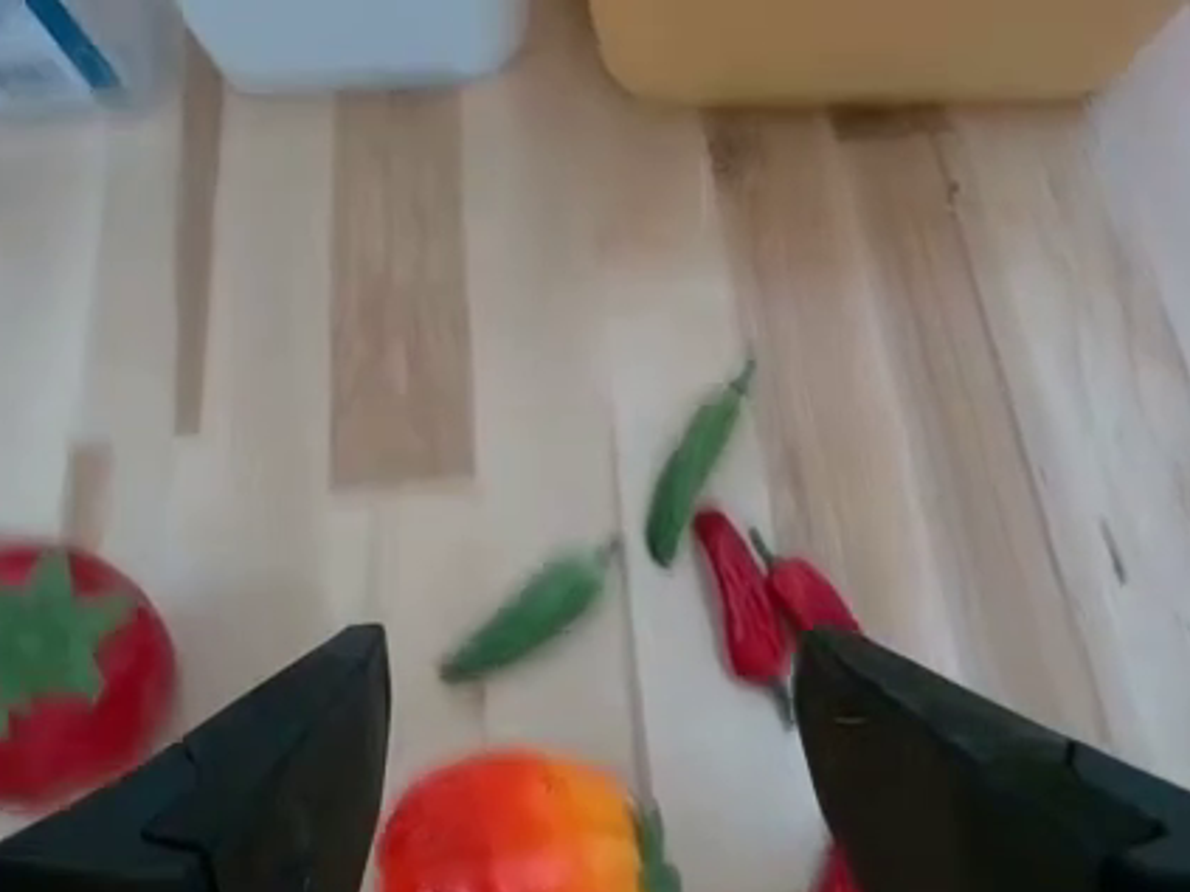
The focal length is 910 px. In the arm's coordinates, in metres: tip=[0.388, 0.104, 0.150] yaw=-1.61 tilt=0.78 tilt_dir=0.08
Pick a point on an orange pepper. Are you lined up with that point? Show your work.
Orange pepper: pixel (527, 887)
Where the gripper would land if lowered straight down: (618, 779)
Offset right in the picture ≈ -0.018 m
Offset up in the picture ≈ -0.023 m
Picture right, in the arm's axes = (cos(yaw), sin(yaw)) = (cos(-1.61), sin(-1.61)) = (-0.039, -0.999)
Picture up, in the arm's axes = (-sin(yaw), cos(yaw)) = (0.999, -0.039)
Move = offset right * picture right + offset up * picture up = -0.018 * (-0.039, -0.999) + (-0.023) * (0.999, -0.039) = (-0.022, 0.019) m
Goal = tip + move = (0.388, 0.104) + (-0.022, 0.019) = (0.366, 0.123) m
Distance to move = sqrt((-0.022)^2 + 0.019^2) = 0.029 m
Lined up (within 0.02 m)? 0.029 >= 0.02, so no
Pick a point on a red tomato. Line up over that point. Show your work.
Red tomato: pixel (26, 671)
Where the gripper would land if lowered straight down: (618, 779)
Offset right in the picture ≈ -0.135 m
Offset up in the picture ≈ 0.024 m
Picture right, in the arm's axes = (cos(yaw), sin(yaw)) = (cos(-1.61), sin(-1.61)) = (-0.039, -0.999)
Picture up, in the arm's axes = (-sin(yaw), cos(yaw)) = (0.999, -0.039)
Move = offset right * picture right + offset up * picture up = -0.135 * (-0.039, -0.999) + 0.024 * (0.999, -0.039) = (0.029, 0.134) m
Goal = tip + move = (0.388, 0.104) + (0.029, 0.134) = (0.417, 0.238) m
Distance to move = sqrt(0.029^2 + 0.134^2) = 0.137 m
Already lined up (within 0.02 m)? 0.137 >= 0.02, so no
